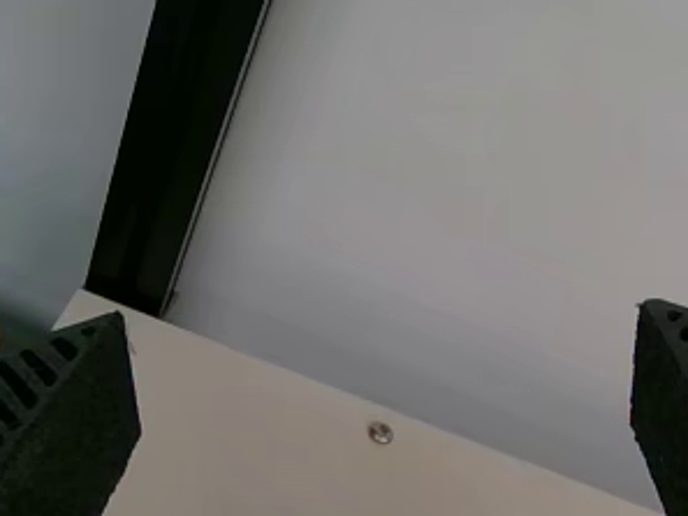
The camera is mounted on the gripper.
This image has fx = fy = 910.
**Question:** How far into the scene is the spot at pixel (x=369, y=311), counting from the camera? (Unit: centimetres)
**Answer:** about 51.2 cm

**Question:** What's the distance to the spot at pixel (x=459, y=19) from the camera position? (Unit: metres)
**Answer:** about 0.419 m

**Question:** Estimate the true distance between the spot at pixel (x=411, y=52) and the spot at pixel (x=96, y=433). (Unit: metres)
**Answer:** about 0.335 m

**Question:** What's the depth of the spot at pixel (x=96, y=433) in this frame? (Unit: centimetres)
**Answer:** about 12.5 cm

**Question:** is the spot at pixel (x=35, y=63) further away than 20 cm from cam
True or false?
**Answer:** true

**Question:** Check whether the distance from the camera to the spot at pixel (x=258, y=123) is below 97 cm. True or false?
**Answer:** true

